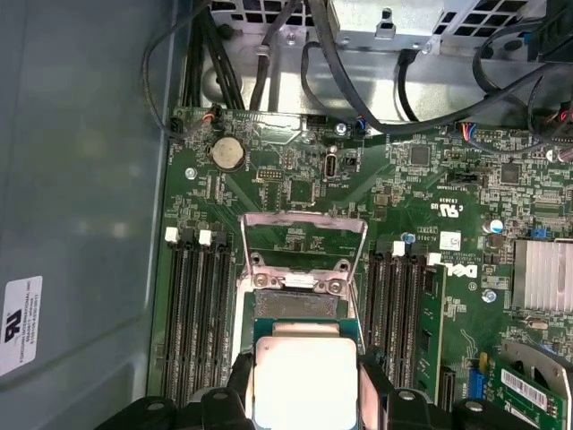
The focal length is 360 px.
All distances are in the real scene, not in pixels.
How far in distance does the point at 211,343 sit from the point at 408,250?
135mm

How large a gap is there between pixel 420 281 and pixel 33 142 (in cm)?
20.5

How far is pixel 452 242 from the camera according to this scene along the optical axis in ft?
0.736

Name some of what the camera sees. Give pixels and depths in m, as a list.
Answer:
- green motherboard (295, 188): 0.229 m
- socket (295, 305): 0.222 m
- cpu (304, 376): 0.147 m

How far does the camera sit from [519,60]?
243 millimetres

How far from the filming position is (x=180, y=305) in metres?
0.226

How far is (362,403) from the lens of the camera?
0.138m

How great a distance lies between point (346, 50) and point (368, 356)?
20.2 cm

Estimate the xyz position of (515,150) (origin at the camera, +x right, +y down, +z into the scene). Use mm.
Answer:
(146, -44, 223)

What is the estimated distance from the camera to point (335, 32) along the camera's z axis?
0.155m

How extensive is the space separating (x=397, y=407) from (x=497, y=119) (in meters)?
0.214

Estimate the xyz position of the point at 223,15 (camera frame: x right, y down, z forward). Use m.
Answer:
(-0.041, -0.136, 0.234)

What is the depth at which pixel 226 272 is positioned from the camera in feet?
0.738

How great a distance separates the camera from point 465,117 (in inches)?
8.56

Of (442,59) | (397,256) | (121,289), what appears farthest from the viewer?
(442,59)

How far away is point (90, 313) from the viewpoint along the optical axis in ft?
0.524

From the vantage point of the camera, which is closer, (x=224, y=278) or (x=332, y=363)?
(x=332, y=363)

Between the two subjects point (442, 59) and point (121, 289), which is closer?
point (121, 289)
